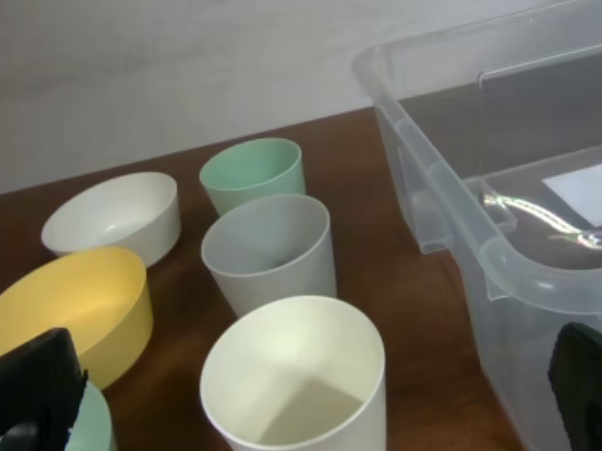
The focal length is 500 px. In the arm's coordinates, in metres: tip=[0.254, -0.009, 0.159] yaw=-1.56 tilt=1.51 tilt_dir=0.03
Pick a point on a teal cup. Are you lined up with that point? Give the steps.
Teal cup: at (253, 169)
Where the gripper would land if it went straight down: below the picture
Error right in the picture ~ -0.078 m
Error up in the picture ~ 0.283 m
Picture right, in the arm's axes = (cos(yaw), sin(yaw)) = (cos(-1.56), sin(-1.56)) = (0.011, -1.000)
Picture up, in the arm's axes = (-sin(yaw), cos(yaw)) = (1.000, 0.011)
Move = error right * picture right + error up * picture up = -0.078 * (0.011, -1.000) + 0.283 * (1.000, 0.011) = (0.282, 0.081) m
Target = tip + move = (0.254, -0.009) + (0.282, 0.081) = (0.536, 0.072) m
Length of the move = sqrt(0.282**2 + 0.081**2) = 0.293 m
Lined up (within 0.02 m)? 0.293 >= 0.02, so no
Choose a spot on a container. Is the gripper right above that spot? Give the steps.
Container: at (592, 121)
Where the gripper would land if it went straight down: below the picture
Error right in the picture ~ 0.205 m
Error up in the picture ~ 0.323 m
Picture right, in the arm's axes = (cos(yaw), sin(yaw)) = (cos(-1.56), sin(-1.56)) = (0.011, -1.000)
Picture up, in the arm's axes = (-sin(yaw), cos(yaw)) = (1.000, 0.011)
Move = error right * picture right + error up * picture up = 0.205 * (0.011, -1.000) + 0.323 * (1.000, 0.011) = (0.325, -0.201) m
Target = tip + move = (0.254, -0.009) + (0.325, -0.201) = (0.579, -0.210) m
Length of the move = sqrt(0.325**2 + (-0.201)**2) = 0.382 m
Lined up (within 0.02 m)? 0.382 >= 0.02, so no
